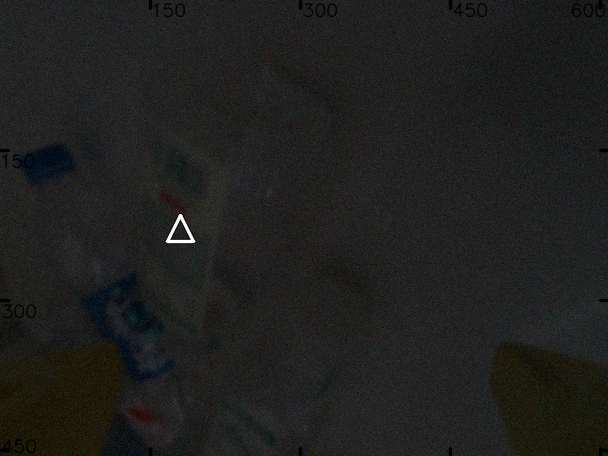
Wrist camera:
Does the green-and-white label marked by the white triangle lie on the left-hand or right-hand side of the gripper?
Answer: Left
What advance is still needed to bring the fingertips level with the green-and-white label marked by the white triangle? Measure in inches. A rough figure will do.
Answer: 2 inches
